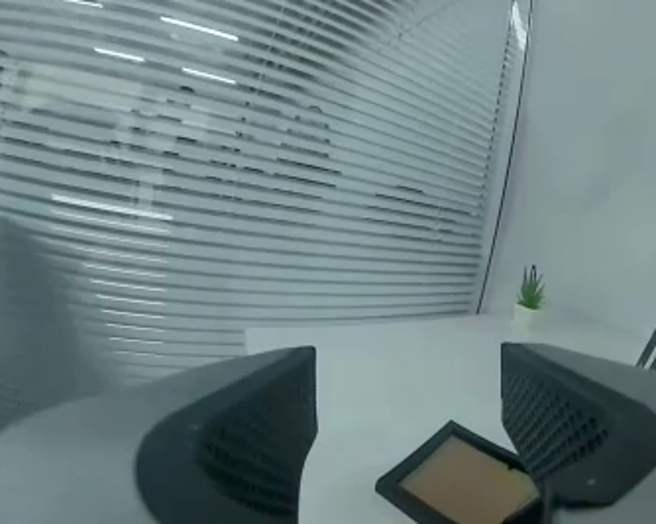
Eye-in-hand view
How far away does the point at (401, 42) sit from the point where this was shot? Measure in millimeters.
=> 431 mm or so.
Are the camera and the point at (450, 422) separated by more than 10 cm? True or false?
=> True
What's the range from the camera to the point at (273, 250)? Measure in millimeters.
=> Estimated at 471 mm.
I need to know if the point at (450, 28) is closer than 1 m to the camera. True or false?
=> True
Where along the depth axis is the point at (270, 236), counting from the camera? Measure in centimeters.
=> The point at (270, 236) sits about 46.4 cm away.
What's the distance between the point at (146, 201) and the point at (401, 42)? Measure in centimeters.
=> I get 48.7 cm.
